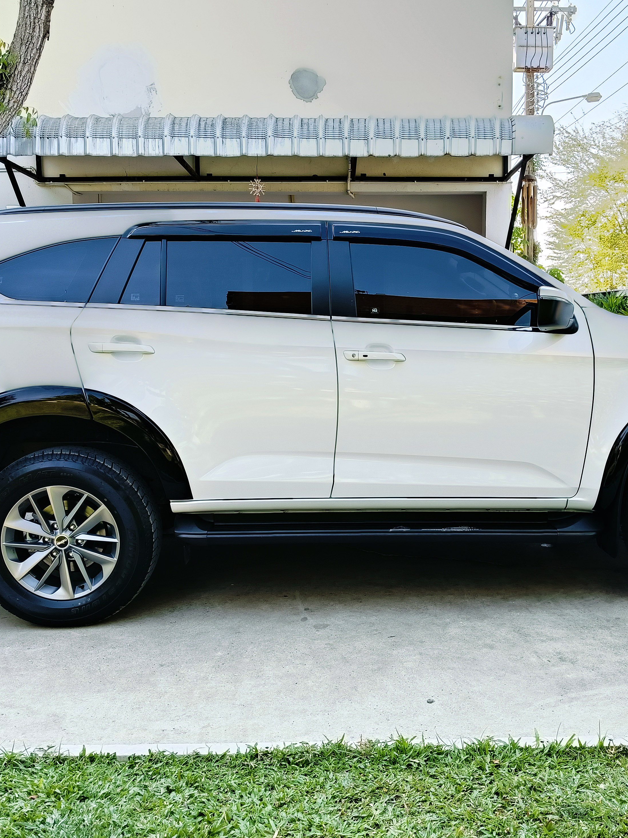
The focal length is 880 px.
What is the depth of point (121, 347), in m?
3.597
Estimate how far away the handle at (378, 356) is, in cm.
367.2
